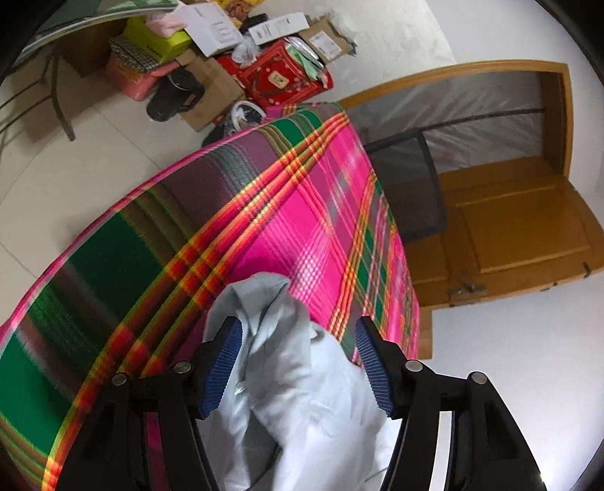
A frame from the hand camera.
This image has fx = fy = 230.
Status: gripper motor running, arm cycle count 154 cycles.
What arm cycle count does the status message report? The status message reports an arm cycle count of 154 cycles.
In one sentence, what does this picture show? A gripper is positioned over a crumpled pale garment lying on a brightly coloured cloth-covered surface in a room.
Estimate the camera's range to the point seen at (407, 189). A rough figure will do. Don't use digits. Seven hundred fifty-five millimetres
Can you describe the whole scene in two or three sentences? Two dark gripper fingers with blue pads reach over a crumpled pale grey garment on a bright pink, green and orange plaid cloth. Beyond the cloth, boxes, bags and other items are piled on a light tiled floor. A wooden door or cabinet stands against a white wall on the right.
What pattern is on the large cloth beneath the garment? Multicoloured plaid
